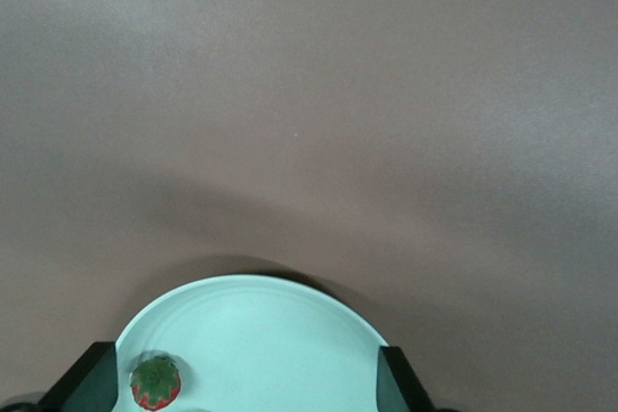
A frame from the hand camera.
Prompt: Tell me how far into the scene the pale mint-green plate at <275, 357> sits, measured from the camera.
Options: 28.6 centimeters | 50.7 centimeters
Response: 28.6 centimeters

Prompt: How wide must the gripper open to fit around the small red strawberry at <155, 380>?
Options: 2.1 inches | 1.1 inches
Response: 1.1 inches

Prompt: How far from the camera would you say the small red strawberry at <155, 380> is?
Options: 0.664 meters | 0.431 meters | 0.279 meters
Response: 0.279 meters

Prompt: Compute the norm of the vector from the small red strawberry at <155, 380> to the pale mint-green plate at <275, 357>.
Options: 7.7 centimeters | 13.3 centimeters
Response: 7.7 centimeters

